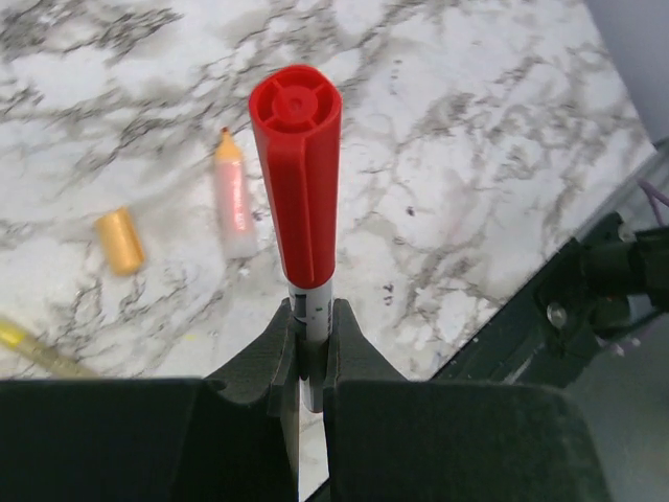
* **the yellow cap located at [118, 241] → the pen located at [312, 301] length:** 8.9 inches
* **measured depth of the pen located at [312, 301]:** 3.6 inches
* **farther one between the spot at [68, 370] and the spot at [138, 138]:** the spot at [138, 138]
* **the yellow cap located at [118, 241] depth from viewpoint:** 10.6 inches
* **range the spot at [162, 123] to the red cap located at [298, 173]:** 11.7 inches
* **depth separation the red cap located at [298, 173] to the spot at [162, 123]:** 10.0 inches
